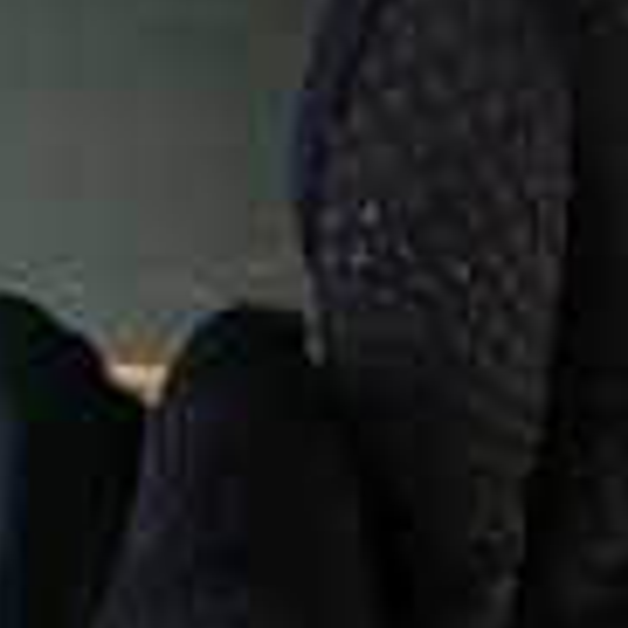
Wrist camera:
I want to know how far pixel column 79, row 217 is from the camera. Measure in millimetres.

185mm

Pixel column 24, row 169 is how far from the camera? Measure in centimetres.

16.8cm

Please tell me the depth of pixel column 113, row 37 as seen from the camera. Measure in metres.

0.132m

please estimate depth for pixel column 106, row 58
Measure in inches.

5.4in

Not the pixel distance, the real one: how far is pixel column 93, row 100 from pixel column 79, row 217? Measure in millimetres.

41mm

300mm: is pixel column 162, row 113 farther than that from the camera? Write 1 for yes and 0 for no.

0

